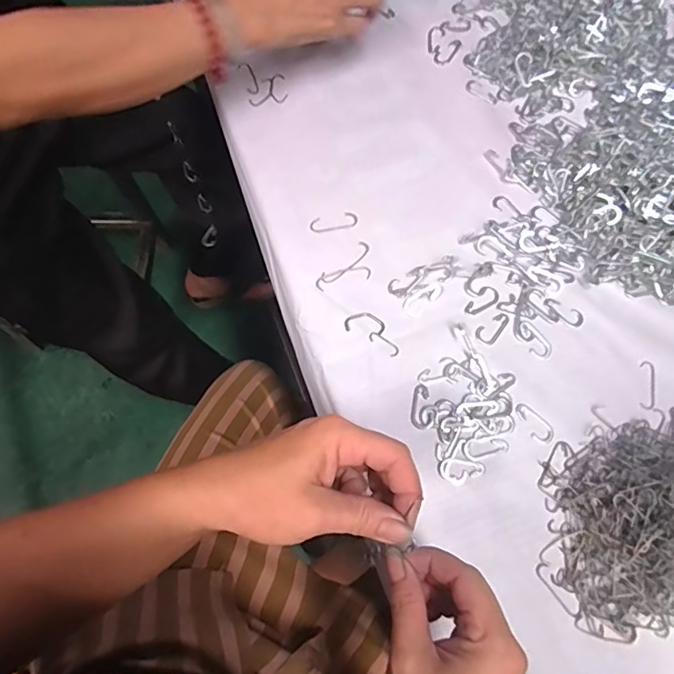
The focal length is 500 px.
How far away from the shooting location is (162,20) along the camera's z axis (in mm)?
396

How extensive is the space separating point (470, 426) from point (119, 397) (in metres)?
0.979

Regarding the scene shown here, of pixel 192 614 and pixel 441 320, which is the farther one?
pixel 441 320

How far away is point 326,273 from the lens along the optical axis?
458 mm

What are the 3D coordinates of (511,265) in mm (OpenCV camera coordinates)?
(160, -66, 464)

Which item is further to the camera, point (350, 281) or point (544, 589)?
point (350, 281)

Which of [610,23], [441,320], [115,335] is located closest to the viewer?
[441,320]

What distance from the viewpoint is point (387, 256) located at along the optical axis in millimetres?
464

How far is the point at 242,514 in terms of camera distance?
0.256 m

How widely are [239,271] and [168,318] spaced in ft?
0.893

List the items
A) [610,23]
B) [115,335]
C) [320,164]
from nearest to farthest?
1. [320,164]
2. [610,23]
3. [115,335]

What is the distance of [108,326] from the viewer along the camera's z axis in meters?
0.740

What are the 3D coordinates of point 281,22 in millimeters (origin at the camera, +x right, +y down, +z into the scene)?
(-49, -276, 442)

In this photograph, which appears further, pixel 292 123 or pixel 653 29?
pixel 653 29

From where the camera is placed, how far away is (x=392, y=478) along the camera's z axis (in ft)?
0.909

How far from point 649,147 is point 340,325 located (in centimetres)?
34.1

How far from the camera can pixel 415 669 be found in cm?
25.6

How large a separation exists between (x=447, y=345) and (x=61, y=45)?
1.222 ft

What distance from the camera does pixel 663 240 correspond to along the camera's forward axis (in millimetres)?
453

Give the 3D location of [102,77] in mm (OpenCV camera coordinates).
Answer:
(-180, -199, 387)

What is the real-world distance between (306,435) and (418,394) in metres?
0.176

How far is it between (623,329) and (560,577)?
219 millimetres

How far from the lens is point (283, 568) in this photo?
1.507 ft
